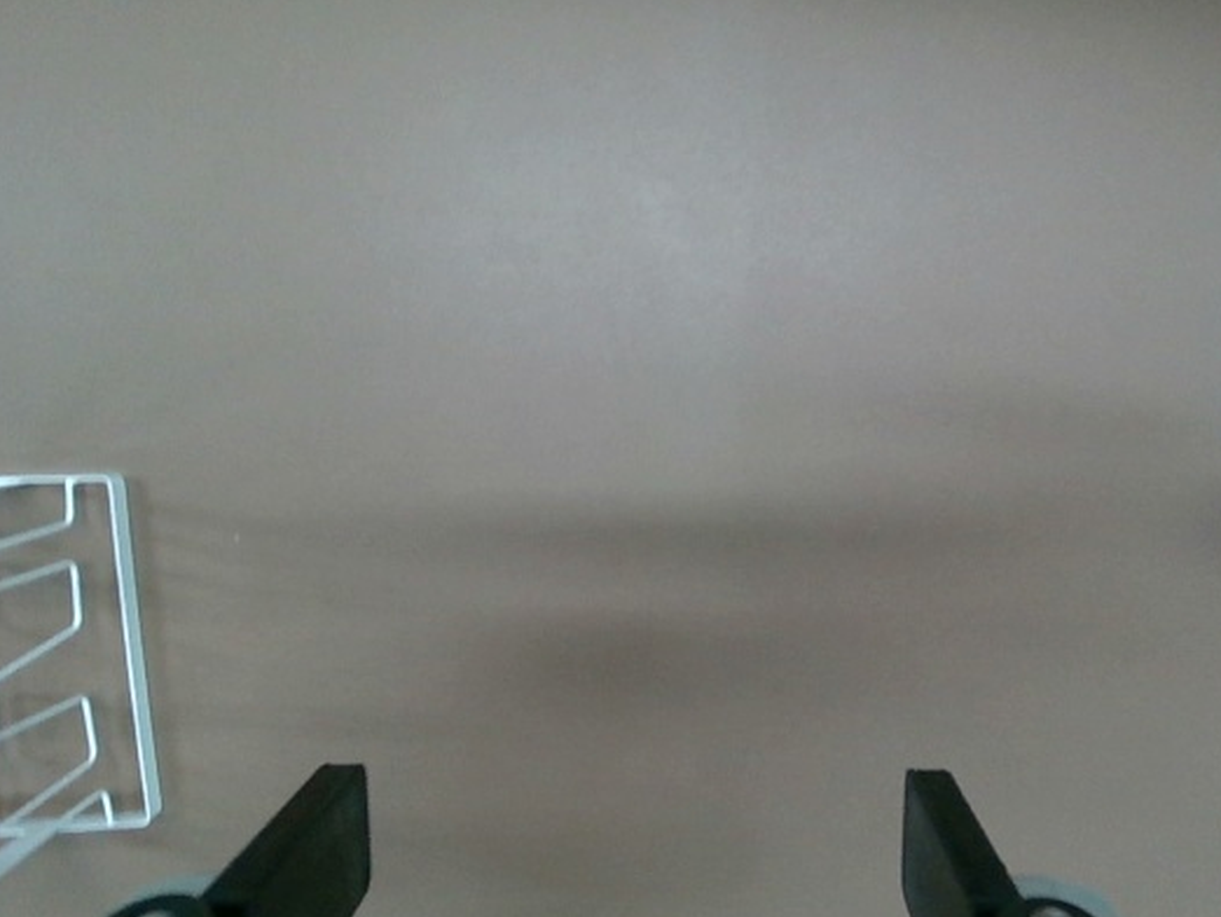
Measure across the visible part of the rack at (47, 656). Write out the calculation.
Actual size ≈ 23.6 cm
Opposite edges: (52, 476), (52, 838)
Size in the image = 838 − 476 = 362 px
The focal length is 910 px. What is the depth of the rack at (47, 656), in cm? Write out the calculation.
Depth = focal length × actual size / size in the image = 910 × 23.6 / 362 = 59.3 cm
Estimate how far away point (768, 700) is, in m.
0.589
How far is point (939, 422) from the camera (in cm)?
56.9
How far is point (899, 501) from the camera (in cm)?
57.4
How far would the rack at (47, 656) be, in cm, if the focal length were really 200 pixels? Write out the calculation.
Depth = focal length × actual size / size in the image = 200 × 23.6 / 362 = 13.0 cm
